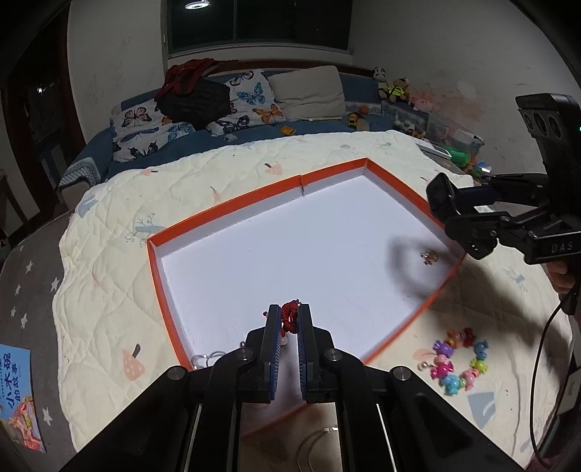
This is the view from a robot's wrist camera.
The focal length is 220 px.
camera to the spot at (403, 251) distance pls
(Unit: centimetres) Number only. 22.2
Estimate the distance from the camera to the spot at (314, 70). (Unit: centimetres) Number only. 128.1
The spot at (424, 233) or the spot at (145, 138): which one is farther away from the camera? spot at (145, 138)
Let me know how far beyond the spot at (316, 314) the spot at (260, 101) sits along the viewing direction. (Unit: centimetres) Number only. 111.0
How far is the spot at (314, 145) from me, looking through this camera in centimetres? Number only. 36.7
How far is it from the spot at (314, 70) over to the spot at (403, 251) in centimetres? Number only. 175.0
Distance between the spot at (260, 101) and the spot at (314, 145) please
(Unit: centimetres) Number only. 128.5
